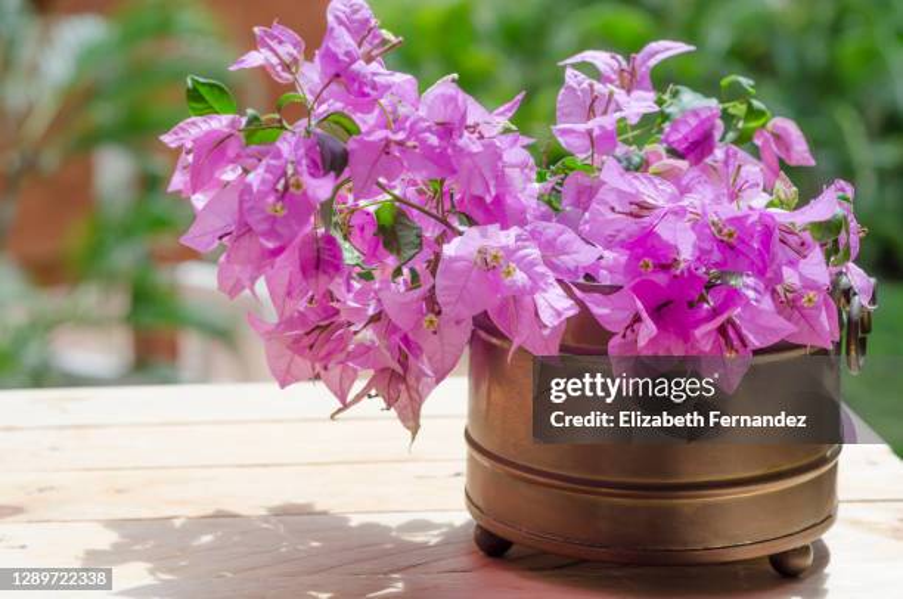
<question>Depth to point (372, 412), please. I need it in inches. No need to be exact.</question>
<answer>About 57 inches.</answer>
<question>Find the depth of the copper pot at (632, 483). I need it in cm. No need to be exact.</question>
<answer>Looks like 109 centimeters.</answer>
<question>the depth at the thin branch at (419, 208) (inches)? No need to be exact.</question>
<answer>Roughly 41 inches from the viewpoint.</answer>
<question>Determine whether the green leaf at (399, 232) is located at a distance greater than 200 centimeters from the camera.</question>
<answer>No.</answer>
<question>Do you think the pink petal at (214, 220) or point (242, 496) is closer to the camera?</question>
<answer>I'd say the pink petal at (214, 220).</answer>
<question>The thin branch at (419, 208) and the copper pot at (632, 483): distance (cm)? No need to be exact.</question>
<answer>My estimate is 19 centimeters.</answer>
